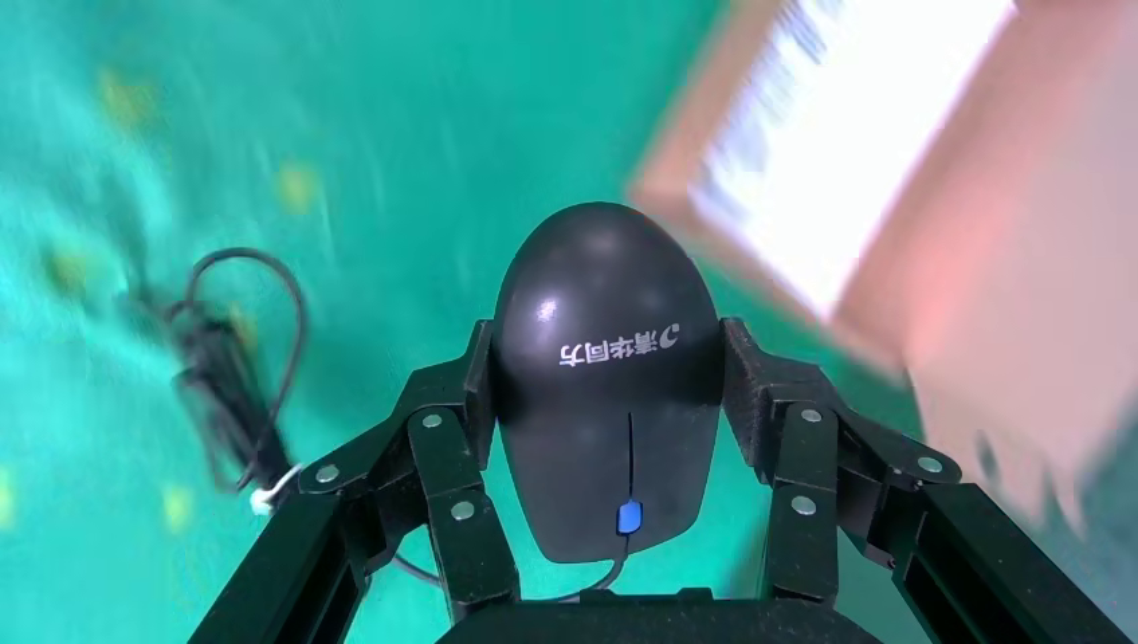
- Before I go further, how long is the black mouse @ (x=609, y=403) in m? Roughly is fine.
- 0.09 metres
- Looking at the black mouse @ (x=609, y=403), how wide is it in m? Roughly is fine.
- 0.06 metres
- depth of the black mouse @ (x=609, y=403)
In m, please. Roughly is fine.
- 0.14 metres
